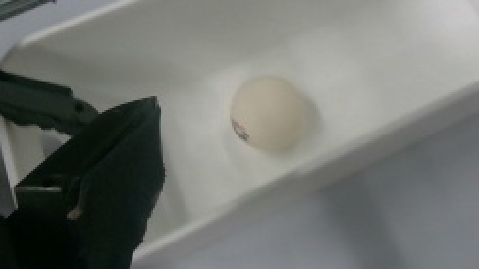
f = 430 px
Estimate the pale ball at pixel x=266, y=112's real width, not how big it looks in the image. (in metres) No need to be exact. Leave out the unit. 0.05
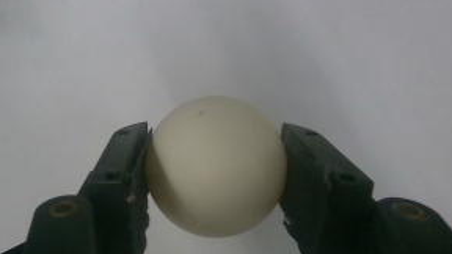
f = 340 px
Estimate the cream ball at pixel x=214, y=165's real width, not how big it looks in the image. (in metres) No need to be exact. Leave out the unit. 0.03
